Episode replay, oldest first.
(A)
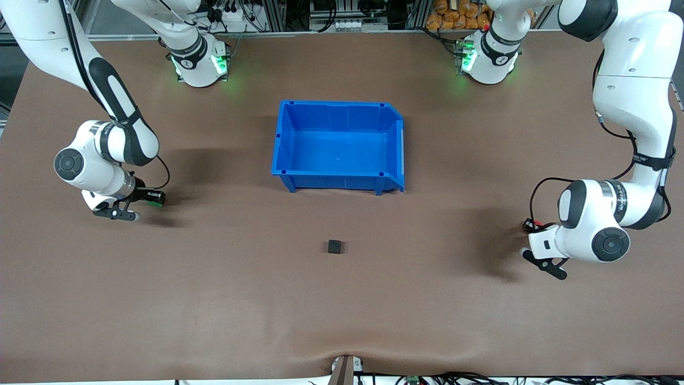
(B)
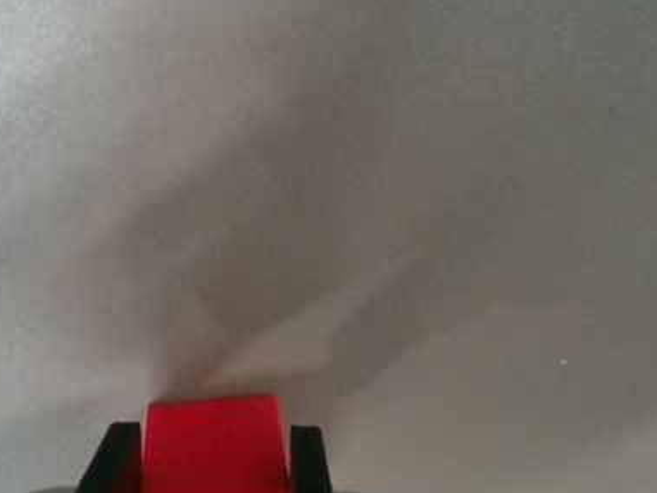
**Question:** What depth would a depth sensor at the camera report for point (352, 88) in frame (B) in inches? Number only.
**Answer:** 5.8

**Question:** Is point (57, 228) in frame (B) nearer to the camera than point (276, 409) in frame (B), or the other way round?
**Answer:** point (57, 228) in frame (B)

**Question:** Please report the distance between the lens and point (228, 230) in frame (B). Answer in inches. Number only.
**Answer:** 6.2

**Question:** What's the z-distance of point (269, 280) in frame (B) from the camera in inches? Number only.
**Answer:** 6.5

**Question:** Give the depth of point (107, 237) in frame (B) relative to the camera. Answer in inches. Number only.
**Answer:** 6.1

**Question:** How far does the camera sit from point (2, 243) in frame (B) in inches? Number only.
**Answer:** 5.9

